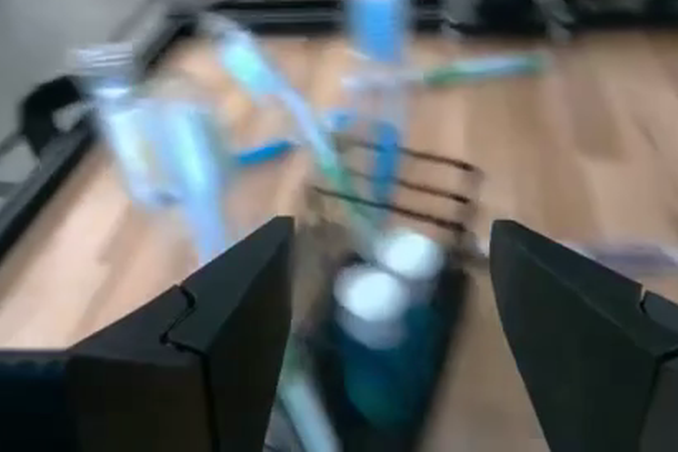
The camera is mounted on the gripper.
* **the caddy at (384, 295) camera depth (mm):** 203
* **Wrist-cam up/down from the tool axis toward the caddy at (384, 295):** down
